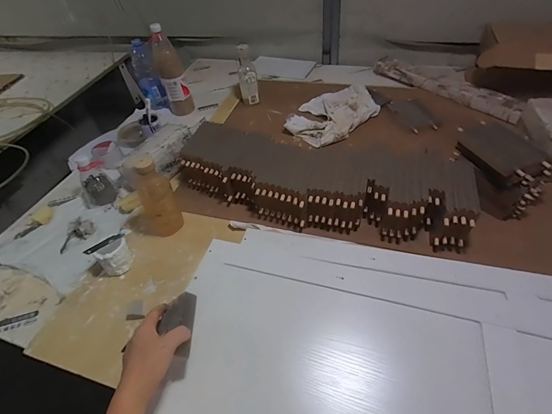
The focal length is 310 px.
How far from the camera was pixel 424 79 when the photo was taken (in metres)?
1.131

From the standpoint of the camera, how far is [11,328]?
0.639 m

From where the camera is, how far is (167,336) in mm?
424

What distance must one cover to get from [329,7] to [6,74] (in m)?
1.682

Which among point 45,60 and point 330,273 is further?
point 45,60

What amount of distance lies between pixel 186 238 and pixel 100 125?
1563 mm

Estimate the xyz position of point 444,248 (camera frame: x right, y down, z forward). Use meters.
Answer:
(0.368, 0.090, 0.677)

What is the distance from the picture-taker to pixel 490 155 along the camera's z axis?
0.671 m

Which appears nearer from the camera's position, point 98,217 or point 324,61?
point 98,217

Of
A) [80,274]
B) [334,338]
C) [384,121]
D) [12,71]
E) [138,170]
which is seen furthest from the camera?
[12,71]

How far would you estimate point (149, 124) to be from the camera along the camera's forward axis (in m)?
0.959

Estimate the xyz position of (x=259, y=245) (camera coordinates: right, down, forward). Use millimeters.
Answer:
(-34, 78, 627)

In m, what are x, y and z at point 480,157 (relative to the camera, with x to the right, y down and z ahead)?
(0.452, -0.110, 0.685)

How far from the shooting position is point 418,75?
1.149 meters

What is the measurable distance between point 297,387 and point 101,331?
393 millimetres

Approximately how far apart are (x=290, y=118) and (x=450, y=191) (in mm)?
574

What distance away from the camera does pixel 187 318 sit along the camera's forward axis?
1.575ft

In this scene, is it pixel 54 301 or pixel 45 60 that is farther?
pixel 45 60

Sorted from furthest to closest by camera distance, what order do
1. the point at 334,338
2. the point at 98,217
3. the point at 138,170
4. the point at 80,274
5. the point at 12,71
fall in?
the point at 12,71
the point at 98,217
the point at 80,274
the point at 138,170
the point at 334,338

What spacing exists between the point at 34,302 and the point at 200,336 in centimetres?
43.7

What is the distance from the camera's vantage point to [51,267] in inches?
29.06

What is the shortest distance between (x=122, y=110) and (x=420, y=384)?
2.003 metres

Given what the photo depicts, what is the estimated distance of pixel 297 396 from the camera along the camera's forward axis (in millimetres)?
517
